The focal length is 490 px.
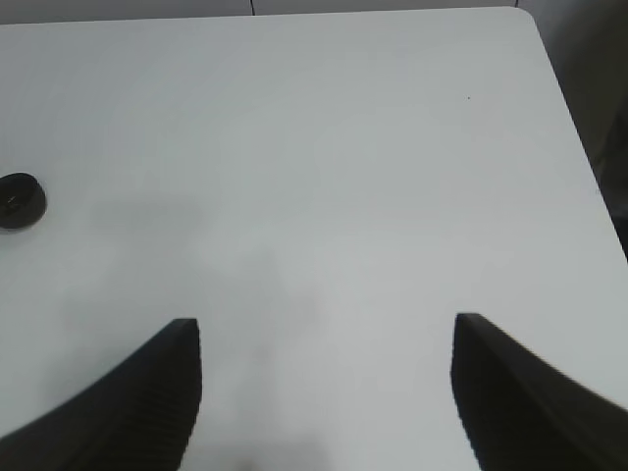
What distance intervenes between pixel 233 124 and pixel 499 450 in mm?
465

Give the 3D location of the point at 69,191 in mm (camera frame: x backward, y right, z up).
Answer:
(-465, -230, 25)

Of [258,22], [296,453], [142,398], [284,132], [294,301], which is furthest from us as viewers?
[258,22]

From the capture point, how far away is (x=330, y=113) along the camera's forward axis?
1.738ft

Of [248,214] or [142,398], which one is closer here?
[142,398]

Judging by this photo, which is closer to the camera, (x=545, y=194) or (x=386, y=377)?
(x=386, y=377)

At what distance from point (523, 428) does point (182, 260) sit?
37.2 cm

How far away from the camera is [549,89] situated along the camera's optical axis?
551 mm

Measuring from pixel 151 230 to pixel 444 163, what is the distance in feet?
0.94

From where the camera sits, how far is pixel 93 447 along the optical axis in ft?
0.22

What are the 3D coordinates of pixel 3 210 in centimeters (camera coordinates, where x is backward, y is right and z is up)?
(-43.4, -27.2, 0.7)

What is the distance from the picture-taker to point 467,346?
10.8cm

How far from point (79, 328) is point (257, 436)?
165mm

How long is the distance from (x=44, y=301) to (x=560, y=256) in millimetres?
434

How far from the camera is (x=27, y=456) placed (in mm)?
65

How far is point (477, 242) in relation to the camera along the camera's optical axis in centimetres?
43.6

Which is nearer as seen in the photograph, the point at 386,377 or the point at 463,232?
the point at 386,377

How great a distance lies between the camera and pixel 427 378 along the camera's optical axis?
0.37 metres

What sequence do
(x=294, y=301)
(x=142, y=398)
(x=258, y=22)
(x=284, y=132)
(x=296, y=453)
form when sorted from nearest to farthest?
1. (x=142, y=398)
2. (x=296, y=453)
3. (x=294, y=301)
4. (x=284, y=132)
5. (x=258, y=22)

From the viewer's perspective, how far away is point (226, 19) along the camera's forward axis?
624 mm

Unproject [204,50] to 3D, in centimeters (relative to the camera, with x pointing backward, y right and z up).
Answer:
(-58.8, -13.1, 20.0)

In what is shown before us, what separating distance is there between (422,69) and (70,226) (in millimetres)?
409

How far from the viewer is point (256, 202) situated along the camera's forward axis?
461mm
